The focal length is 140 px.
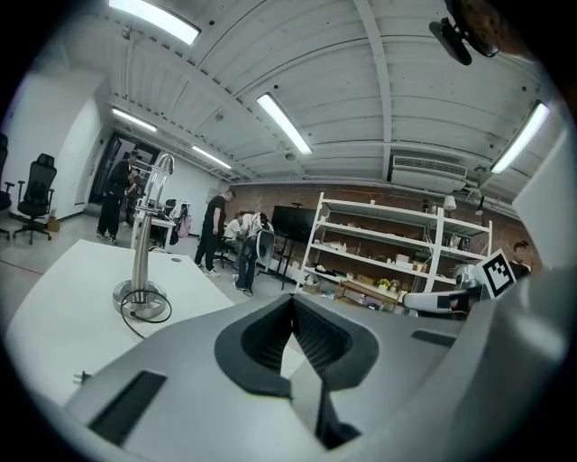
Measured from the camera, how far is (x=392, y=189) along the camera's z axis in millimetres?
2382

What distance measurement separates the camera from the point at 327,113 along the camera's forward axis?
158.2cm

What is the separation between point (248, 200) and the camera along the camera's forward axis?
4494mm

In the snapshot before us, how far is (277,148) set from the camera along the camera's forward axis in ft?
8.56

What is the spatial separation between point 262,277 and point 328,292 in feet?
4.62

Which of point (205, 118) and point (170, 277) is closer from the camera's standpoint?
point (170, 277)

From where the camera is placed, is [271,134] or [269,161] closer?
[271,134]

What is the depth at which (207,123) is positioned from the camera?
219.2 centimetres

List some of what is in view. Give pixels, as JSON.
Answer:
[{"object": "lamp", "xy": [142, 244]}]

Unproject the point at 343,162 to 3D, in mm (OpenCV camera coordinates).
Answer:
(1199, -1487, 2688)

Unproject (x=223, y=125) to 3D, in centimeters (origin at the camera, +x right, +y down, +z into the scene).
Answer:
(-139.0, -219.5, 226.1)

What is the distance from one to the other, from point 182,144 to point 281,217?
3692 millimetres

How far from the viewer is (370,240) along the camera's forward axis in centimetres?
234.0

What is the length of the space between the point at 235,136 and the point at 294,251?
2.98 meters

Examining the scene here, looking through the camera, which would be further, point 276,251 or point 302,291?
point 276,251

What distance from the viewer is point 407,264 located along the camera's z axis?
1.62m

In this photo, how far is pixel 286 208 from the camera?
317.0cm

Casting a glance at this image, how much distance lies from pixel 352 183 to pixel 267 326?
3.25m
